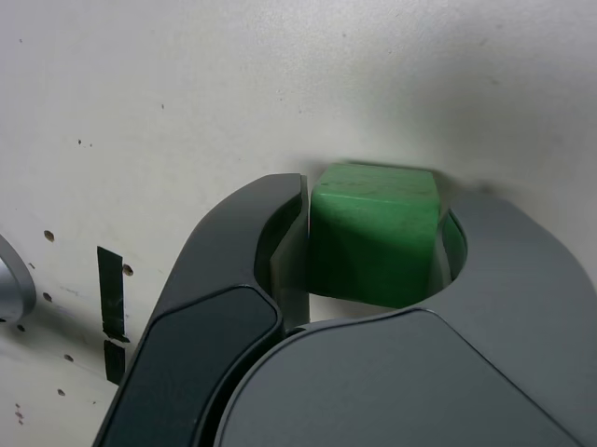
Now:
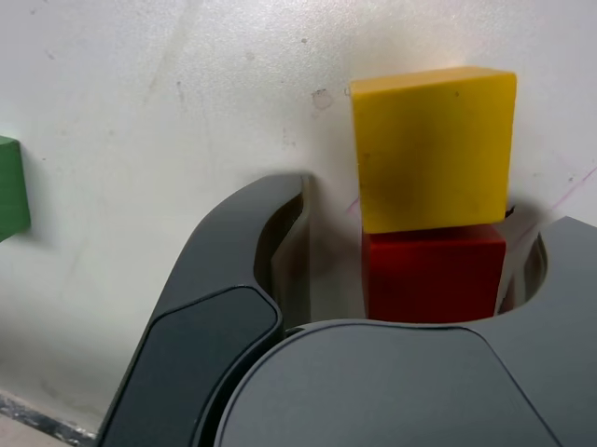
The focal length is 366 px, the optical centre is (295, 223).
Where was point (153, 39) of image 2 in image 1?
out of view
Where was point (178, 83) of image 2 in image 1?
out of view
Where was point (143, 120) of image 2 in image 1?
out of view
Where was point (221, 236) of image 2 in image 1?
on the gripper
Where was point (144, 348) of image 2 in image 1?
on the gripper
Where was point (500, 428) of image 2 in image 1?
on the gripper
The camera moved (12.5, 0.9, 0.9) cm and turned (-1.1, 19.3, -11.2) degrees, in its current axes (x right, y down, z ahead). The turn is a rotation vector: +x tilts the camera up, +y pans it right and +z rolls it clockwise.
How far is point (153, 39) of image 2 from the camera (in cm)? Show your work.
Same point in image 1: out of view, so can't triangulate
Estimated depth: about 12.1 cm
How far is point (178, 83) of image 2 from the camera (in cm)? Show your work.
Same point in image 1: out of view, so can't triangulate
Estimated depth: about 12.7 cm
